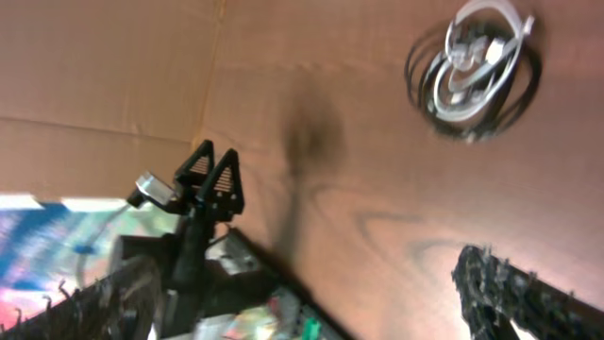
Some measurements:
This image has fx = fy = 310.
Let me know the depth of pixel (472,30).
34.9 centimeters.
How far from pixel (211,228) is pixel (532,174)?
38.9 centimeters.
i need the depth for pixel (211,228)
44.0 centimeters.
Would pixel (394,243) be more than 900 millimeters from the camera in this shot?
No.
